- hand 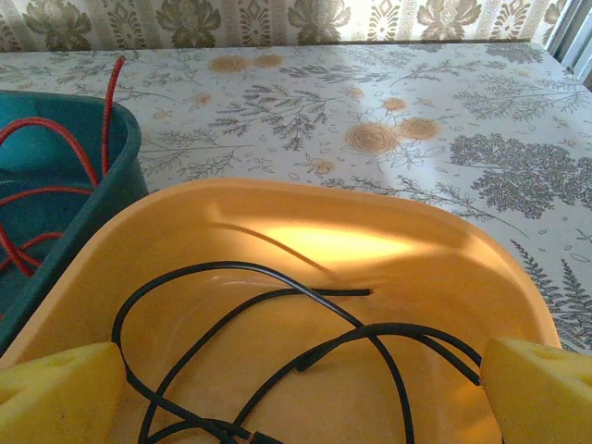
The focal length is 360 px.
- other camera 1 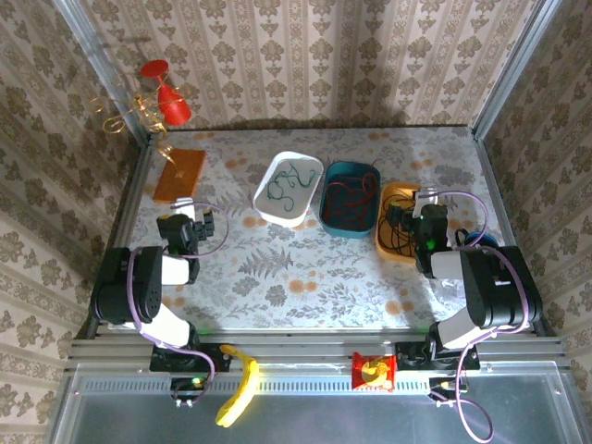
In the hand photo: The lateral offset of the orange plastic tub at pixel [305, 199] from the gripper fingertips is 0.002 m to the right.
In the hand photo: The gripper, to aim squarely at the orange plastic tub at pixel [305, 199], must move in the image up.
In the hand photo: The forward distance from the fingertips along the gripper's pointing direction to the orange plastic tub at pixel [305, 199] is 0.073 m.
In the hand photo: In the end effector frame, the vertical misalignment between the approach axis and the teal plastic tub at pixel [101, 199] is 0.017 m up.
